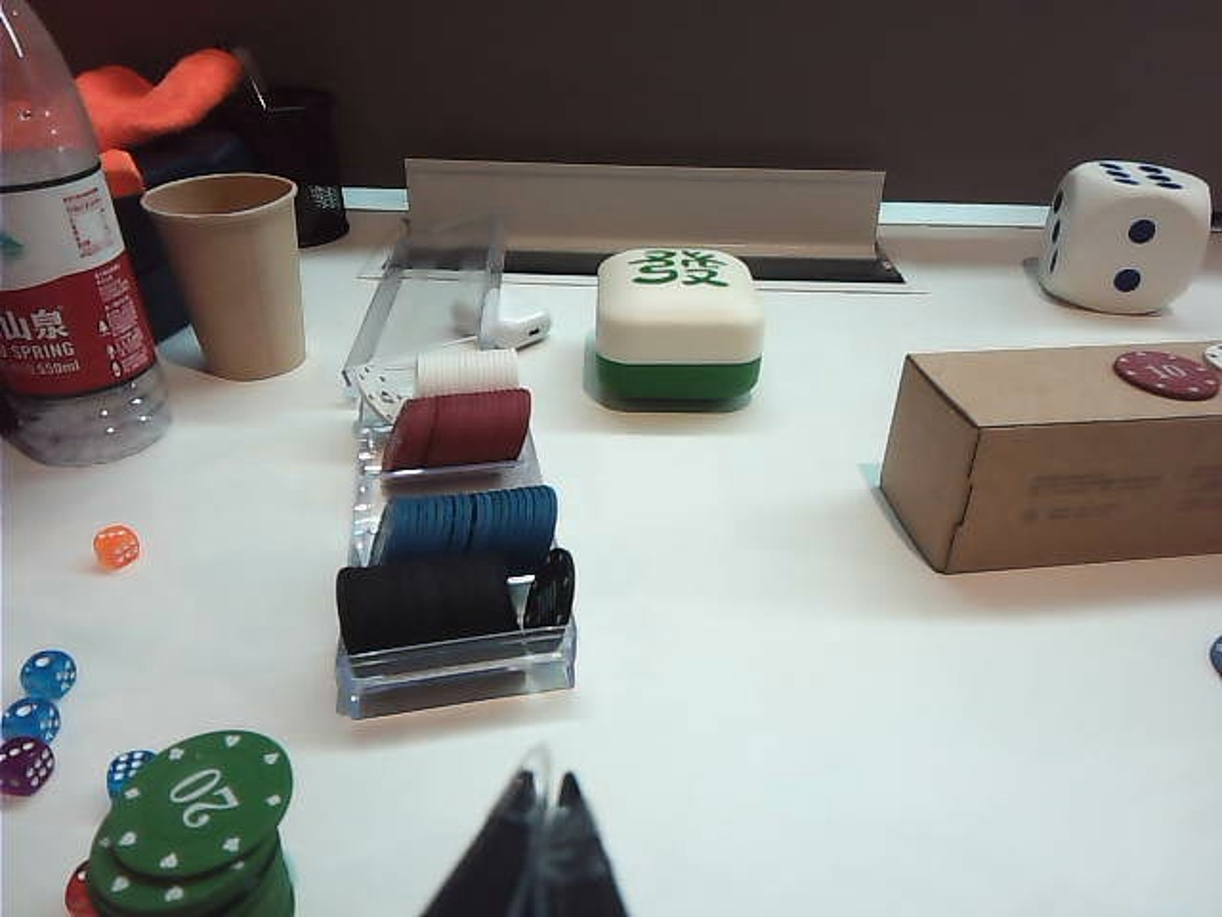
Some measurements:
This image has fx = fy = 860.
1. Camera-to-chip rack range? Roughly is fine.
about 30cm
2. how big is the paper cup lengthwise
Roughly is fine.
about 11cm
